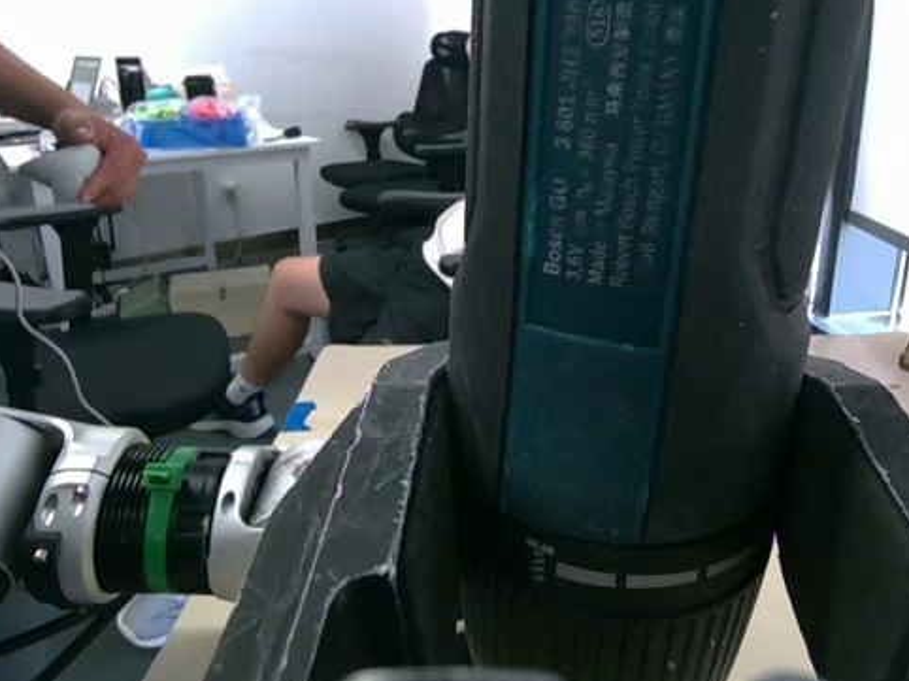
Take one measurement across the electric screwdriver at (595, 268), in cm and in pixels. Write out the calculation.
True size ≈ 3.1 cm
Opposite edges: (463, 260), (805, 282)
Apparent size = √((805 - 463)² + (282 - 260)²) = 343 px
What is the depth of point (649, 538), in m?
0.071
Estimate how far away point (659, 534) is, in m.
0.071
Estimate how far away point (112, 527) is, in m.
0.289
